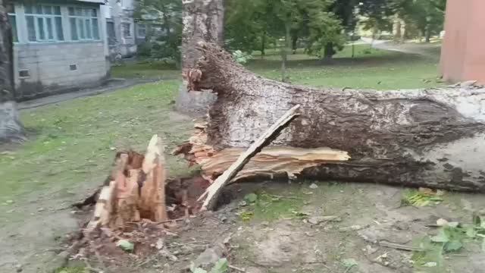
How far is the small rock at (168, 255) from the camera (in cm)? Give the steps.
Opposite edges: (159, 250), (177, 259)
Actual size ~ 13.7 cm
Apparent size = sqrt((177 - 159)**2 + (259 - 250)**2) = 20 px
Focal length ~ 560 px
Distance from the camera = focal length * actual size / apparent size = 560 * 13.7 / 20 = 383.6 cm
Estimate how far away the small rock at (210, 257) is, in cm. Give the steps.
Opposite edges: (196, 266), (222, 247)
Actual size ~ 20.3 cm
Apparent size = sqrt((222 - 196)**2 + (266 - 247)**2) = 32 px
Distance from the camera = focal length * actual size / apparent size = 560 * 20.3 / 32 = 355.2 cm
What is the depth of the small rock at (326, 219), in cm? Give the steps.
Opposite edges: (307, 221), (340, 217)
Actual size ~ 24.3 cm
Apparent size = sqrt((340 - 307)**2 + (221 - 217)**2) = 33 px
Distance from the camera = focal length * actual size / apparent size = 560 * 24.3 / 33 = 412.4 cm
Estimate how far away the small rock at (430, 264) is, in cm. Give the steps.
Opposite edges: (424, 264), (437, 264)
Actual size ~ 8.6 cm
Apparent size = 437 - 424 = 13 px
Distance from the camera = focal length * actual size / apparent size = 560 * 8.6 / 13 = 370.5 cm
